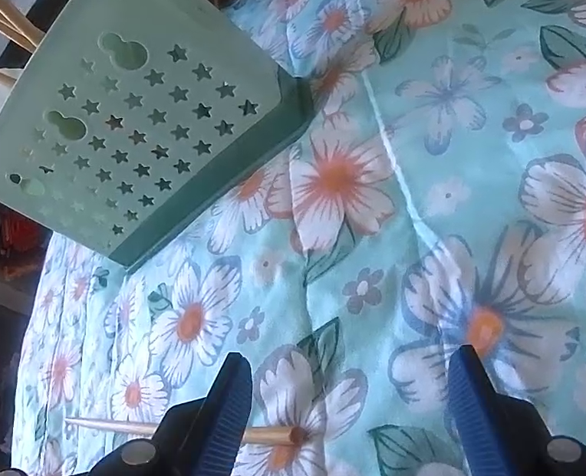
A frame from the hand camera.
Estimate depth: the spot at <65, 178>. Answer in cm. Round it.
27 cm
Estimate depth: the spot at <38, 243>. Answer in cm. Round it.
91 cm
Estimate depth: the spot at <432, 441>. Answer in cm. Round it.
14 cm
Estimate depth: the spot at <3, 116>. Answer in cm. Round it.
23 cm
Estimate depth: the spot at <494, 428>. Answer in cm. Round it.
8 cm
